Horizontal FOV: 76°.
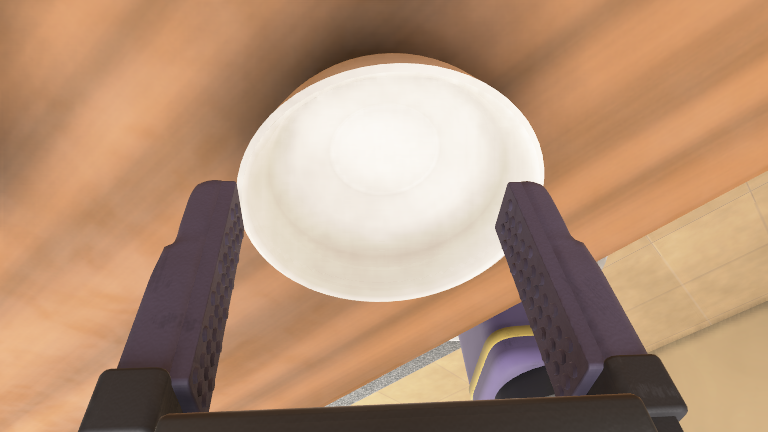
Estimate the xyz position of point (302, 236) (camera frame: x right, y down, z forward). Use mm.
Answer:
(-34, 9, 207)

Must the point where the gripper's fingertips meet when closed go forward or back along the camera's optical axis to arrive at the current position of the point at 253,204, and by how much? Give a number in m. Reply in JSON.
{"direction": "forward", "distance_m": 0.046}

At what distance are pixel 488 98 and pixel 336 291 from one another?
0.337 ft

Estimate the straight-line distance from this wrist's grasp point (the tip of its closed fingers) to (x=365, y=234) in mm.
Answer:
93

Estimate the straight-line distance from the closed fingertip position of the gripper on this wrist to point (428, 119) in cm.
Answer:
7.6

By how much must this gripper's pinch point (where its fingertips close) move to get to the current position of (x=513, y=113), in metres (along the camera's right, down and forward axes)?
(0.043, -0.029, 0.024)

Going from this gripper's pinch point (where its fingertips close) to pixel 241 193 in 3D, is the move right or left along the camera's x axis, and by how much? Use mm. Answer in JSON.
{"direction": "left", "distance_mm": 46}

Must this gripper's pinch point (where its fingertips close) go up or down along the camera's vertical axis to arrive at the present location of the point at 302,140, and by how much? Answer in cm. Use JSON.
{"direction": "up", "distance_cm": 2.6}

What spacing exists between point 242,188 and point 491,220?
101mm

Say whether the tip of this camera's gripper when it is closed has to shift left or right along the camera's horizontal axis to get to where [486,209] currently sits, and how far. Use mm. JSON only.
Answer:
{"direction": "right", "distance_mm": 46}

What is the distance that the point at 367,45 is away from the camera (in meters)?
0.180

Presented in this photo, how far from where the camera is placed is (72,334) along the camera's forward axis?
279mm

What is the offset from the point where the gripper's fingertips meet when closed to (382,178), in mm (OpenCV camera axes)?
(2, -13, 83)

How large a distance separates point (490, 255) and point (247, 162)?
0.340 feet

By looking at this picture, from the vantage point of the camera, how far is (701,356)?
187.5 centimetres

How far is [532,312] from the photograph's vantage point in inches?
4.44

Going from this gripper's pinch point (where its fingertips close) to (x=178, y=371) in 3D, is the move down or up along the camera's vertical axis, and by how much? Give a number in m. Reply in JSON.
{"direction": "down", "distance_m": 0.029}

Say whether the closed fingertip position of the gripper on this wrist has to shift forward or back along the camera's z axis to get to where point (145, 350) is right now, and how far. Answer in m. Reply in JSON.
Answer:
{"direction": "back", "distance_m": 0.047}

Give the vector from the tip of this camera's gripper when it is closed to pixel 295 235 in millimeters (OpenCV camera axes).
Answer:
(-34, 11, 73)

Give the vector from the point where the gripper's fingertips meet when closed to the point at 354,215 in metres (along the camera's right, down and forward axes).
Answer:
(-0.011, 0.003, 0.089)
